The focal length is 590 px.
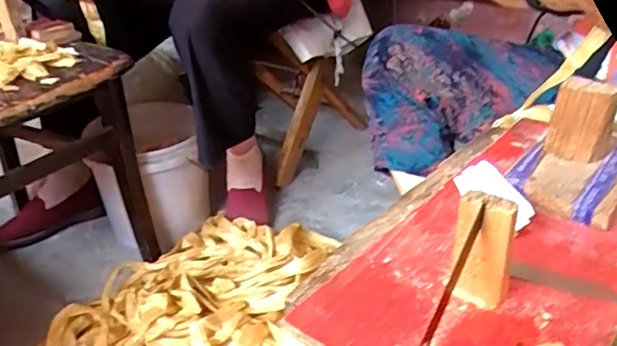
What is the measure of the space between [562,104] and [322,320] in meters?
0.262

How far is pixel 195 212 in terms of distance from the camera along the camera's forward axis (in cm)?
116.3

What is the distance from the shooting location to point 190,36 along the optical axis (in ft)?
2.956

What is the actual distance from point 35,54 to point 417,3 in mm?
1147

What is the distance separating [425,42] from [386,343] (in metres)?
0.682

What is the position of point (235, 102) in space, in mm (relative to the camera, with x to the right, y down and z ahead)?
(-129, -124, 1048)

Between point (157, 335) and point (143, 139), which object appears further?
point (143, 139)

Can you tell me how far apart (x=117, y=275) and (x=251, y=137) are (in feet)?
1.128

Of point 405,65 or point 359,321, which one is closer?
point 359,321

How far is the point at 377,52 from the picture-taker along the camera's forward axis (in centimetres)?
95.2

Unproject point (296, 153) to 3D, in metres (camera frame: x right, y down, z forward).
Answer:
(-0.027, -0.044, 1.351)

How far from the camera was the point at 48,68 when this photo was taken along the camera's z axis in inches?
33.62

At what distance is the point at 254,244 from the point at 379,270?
68.2 centimetres

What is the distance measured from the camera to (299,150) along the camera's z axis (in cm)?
136.1

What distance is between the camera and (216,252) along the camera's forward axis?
1077 millimetres

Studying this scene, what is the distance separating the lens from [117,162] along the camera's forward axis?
0.991 m

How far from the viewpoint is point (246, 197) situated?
118.3 cm

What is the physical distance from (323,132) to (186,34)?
748 mm

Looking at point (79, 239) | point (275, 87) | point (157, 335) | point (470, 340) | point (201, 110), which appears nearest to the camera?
point (470, 340)

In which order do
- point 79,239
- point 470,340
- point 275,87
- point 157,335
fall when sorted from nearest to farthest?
point 470,340
point 157,335
point 79,239
point 275,87

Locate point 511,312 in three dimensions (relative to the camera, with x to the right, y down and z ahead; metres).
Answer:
(0.129, 0.089, 0.376)

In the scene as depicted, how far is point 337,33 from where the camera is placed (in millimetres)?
1262

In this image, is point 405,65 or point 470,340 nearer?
point 470,340
